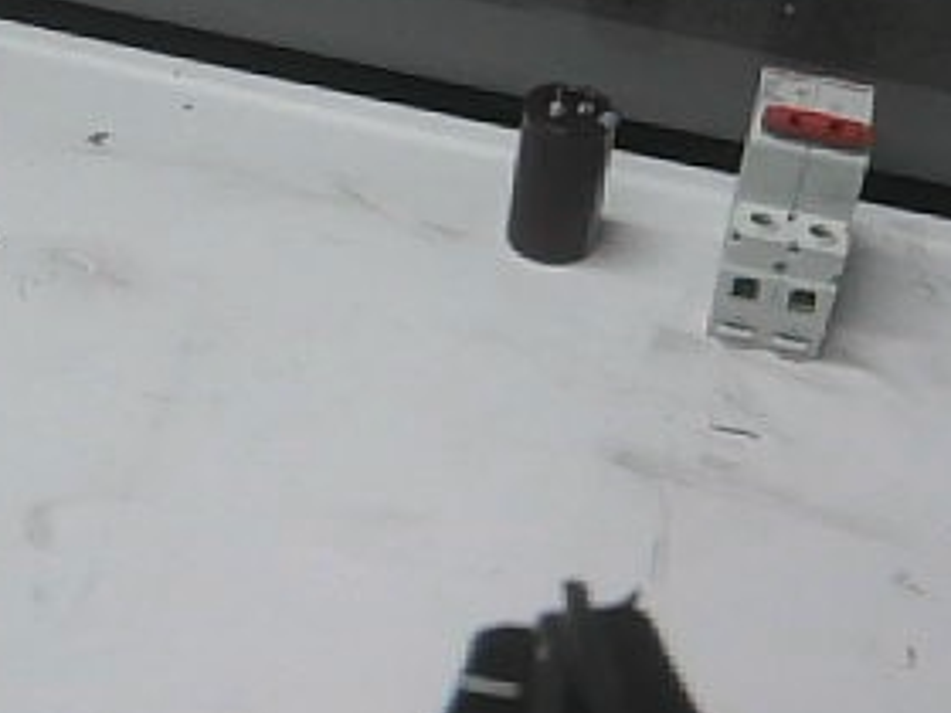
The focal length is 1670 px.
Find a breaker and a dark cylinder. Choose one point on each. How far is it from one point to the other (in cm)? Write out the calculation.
Breaker: pixel (810, 134), depth ≈ 48.5 cm
Dark cylinder: pixel (568, 123), depth ≈ 51.4 cm
Gap in the image plane ≈ 7.0 cm
Depth gap = 51.4 − 48.5 = 2.9 cm
Distance = √(gap in the image plane² + depth gap²) = √(7.0² + 2.9²) = 7.6 cm
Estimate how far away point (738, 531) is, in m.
0.454
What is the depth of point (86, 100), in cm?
58.3
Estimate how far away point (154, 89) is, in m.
0.594
